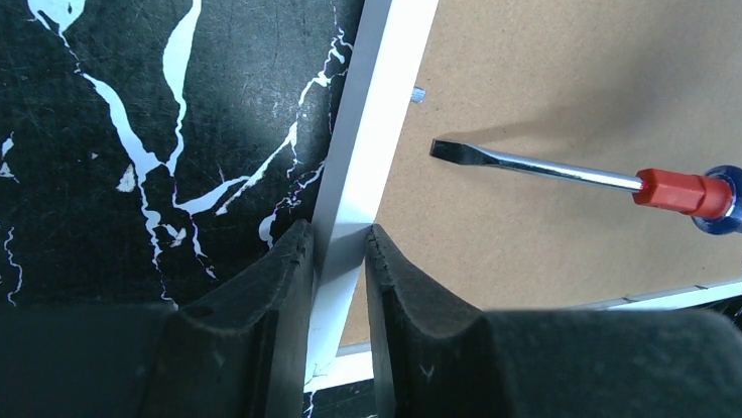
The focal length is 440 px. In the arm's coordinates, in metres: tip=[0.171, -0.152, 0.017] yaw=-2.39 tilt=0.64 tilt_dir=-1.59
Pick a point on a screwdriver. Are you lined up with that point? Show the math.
Screwdriver: pixel (728, 200)
Where the gripper would land if lowered vertically: (338, 231)
Gap right in the image ≈ 0.113 m
Gap up in the image ≈ 0.014 m
Image right, in the arm's axes = (cos(yaw), sin(yaw)) = (cos(-2.39), sin(-2.39)) = (-0.731, -0.683)
Image up, in the arm's axes = (-sin(yaw), cos(yaw)) = (0.683, -0.731)
Move = gap right * image right + gap up * image up = 0.113 * (-0.731, -0.683) + 0.014 * (0.683, -0.731) = (-0.073, -0.087) m
Goal = tip + move = (0.171, -0.152) + (-0.073, -0.087) = (0.098, -0.239) m
Distance to move = sqrt((-0.073)^2 + (-0.087)^2) = 0.114 m
Lined up (within 0.02 m)? 0.114 >= 0.02, so no
